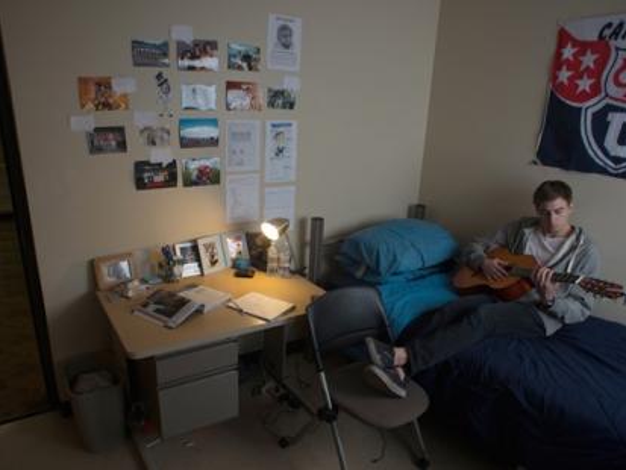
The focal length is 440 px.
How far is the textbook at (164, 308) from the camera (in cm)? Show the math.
Opposite edges: (134, 311), (202, 305)
True size ≈ 29.1 cm
Size in pixels = sqrt((202 - 134)^2 + (311 - 305)^2) = 68 px
Depth = focal length * true size / size in pixels = 440 * 29.1 / 68 = 188.3 cm
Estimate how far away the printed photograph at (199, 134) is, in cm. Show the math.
Opposite edges: (178, 132), (220, 132)
True size ≈ 20.8 cm
Size in pixels = 220 - 178 = 42 px
Depth = focal length * true size / size in pixels = 440 * 20.8 / 42 = 217.9 cm
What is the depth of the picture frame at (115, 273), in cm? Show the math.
Opposite edges: (93, 274), (133, 268)
True size ≈ 19.4 cm
Size in pixels = sqrt((133 - 93)^2 + (274 - 268)^2) = 40 px
Depth = focal length * true size / size in pixels = 440 * 19.4 / 40 = 213.4 cm
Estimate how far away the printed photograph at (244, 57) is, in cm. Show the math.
Opposite edges: (226, 57), (261, 57)
True size ≈ 17.1 cm
Size in pixels = 261 - 226 = 35 px
Depth = focal length * true size / size in pixels = 440 * 17.1 / 35 = 215.0 cm
